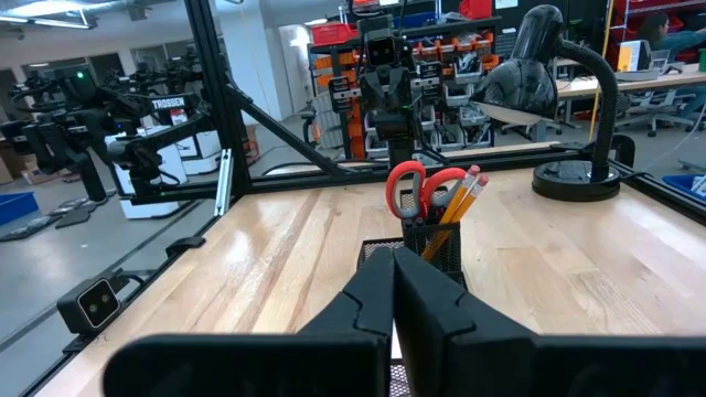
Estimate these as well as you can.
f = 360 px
est. distance the surface at 94,39 to the surface at 307,152 (inches)	177.7
est. distance the surface at 189,275 to the surface at 27,272 (inches)	114.8
est. distance the surface at 62,33 to the surface at 203,36 (inches)	176.9
